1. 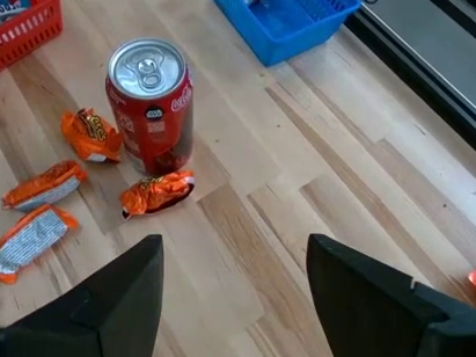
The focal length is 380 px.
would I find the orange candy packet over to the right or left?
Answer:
left
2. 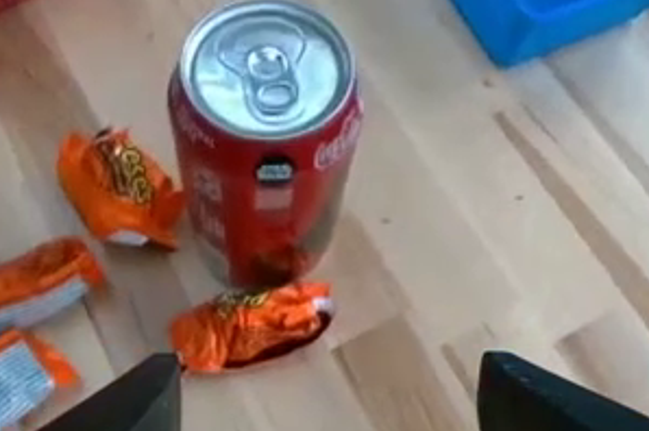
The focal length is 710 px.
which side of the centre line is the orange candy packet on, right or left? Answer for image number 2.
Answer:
left
